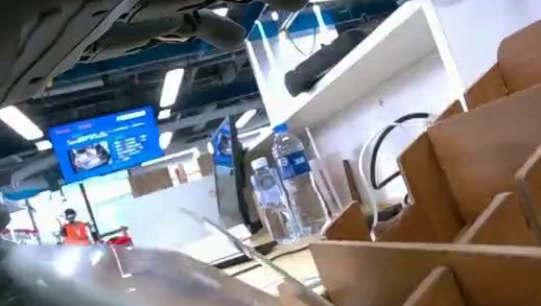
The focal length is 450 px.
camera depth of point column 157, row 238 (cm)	157
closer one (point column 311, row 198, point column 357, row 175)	point column 311, row 198
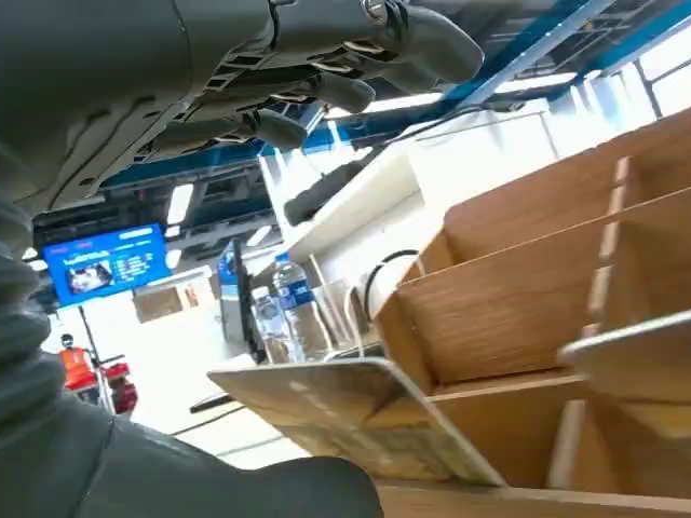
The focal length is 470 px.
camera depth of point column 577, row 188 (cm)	21
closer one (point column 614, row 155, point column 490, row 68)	point column 614, row 155
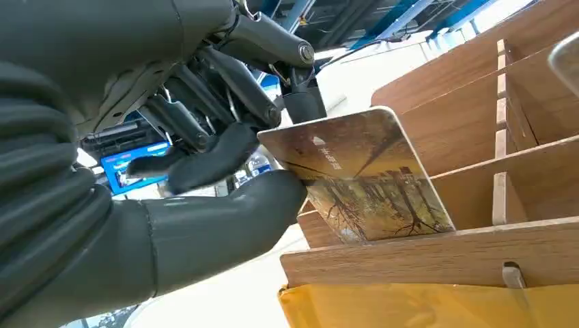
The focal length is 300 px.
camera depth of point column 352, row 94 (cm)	46
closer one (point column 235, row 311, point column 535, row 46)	point column 535, row 46
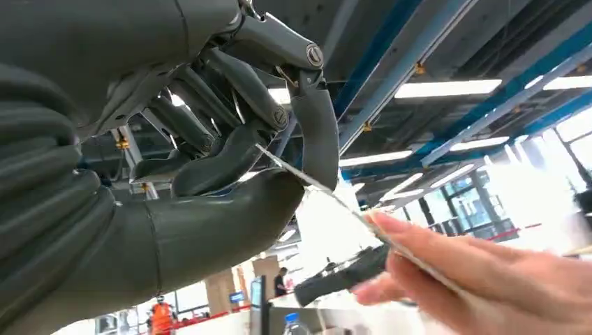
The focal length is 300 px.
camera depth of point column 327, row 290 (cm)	55
